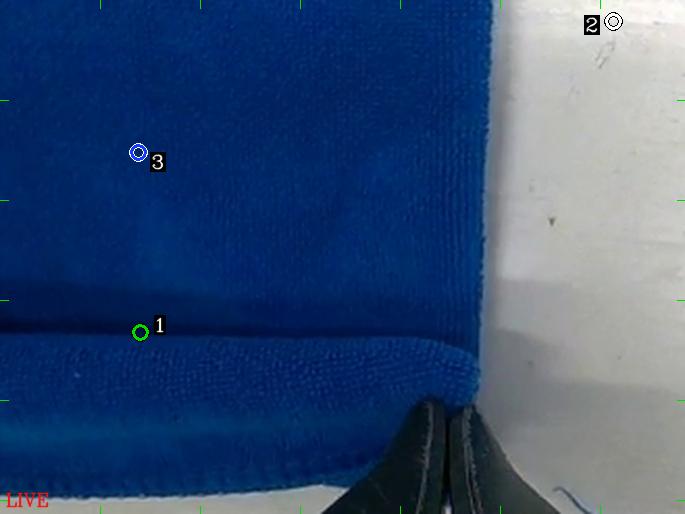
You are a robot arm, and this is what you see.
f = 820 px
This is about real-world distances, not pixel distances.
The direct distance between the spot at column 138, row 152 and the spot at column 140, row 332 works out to 3.8 centimetres.
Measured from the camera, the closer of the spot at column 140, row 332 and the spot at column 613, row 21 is the spot at column 613, row 21.
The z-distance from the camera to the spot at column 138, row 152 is 17.3 centimetres.
